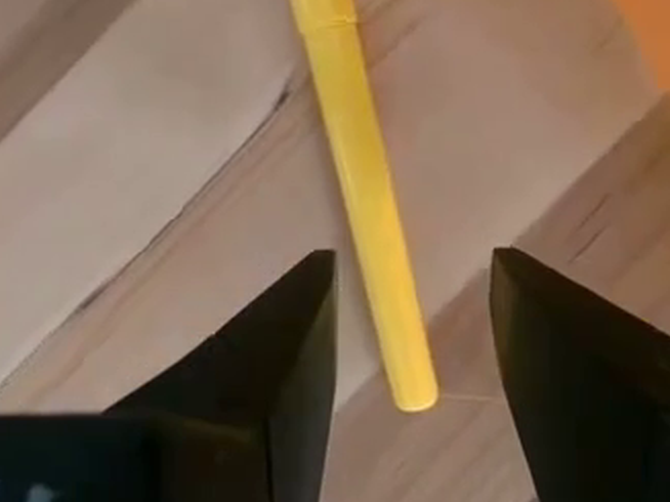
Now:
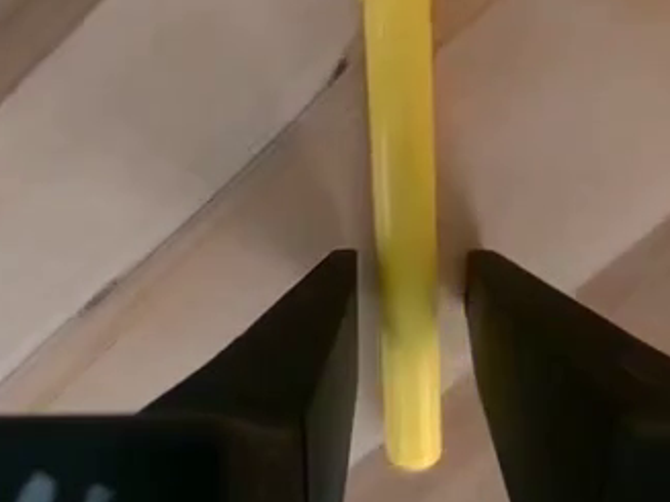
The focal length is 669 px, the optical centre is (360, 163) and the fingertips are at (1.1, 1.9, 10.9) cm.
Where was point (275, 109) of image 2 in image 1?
[233, 132]
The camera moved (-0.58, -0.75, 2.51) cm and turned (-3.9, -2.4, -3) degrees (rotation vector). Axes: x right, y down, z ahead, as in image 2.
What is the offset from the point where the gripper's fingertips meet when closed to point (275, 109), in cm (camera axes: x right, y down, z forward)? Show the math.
In image 1: (233, 132)
Lens distortion: small
Without the rotation = (233, 132) rotated by (3.9, 2.4, 3) degrees = (264, 81)
Disparity in y = 81 - 109 = -28 px
Pixels from centre = 81 - 163 = -82 px
Depth = (focal length × move down - pixels from centre × move ahead) / disparity = (669 × (-0.75) - (-82) × 2.51) / (-28) = (-501.75 - (-205.82)) / (-28) = -295.93 / (-28) = 10.6 cm
Right of the camera = (x - centre x) × depth / focal length = (275 - 360) × 10.6 / 669 = -1.3 cm
Down from the camera = (y - centre y) × depth / focal length = (109 - 163) × 10.6 / 669 = -0.9 cm
From the fingertips = (right, down, depth) - fingertips = (-1.3, -0.9, 10.6) - (1.1, 1.9, 10.9) = (-2.4, -2.8, -0.3) cm
Would closing now pinch that exact spot? no
